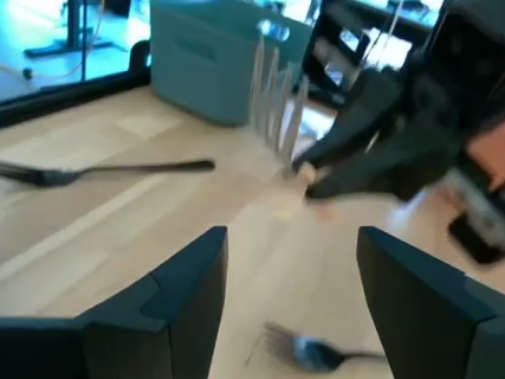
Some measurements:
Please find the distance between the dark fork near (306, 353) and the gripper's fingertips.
About 0.176 m

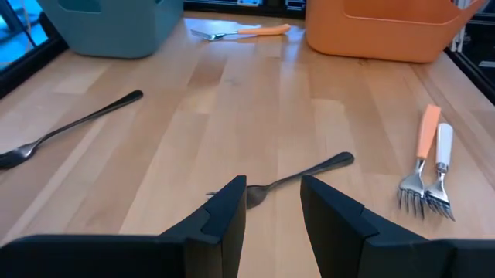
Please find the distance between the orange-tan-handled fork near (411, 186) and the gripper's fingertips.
About 0.226 m

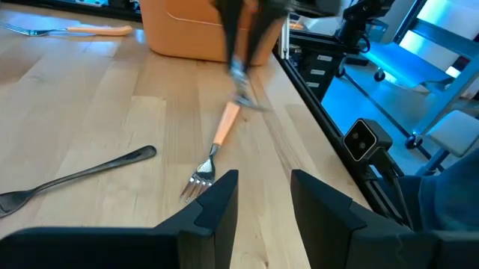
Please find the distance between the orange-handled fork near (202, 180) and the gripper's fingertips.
About 0.155 m

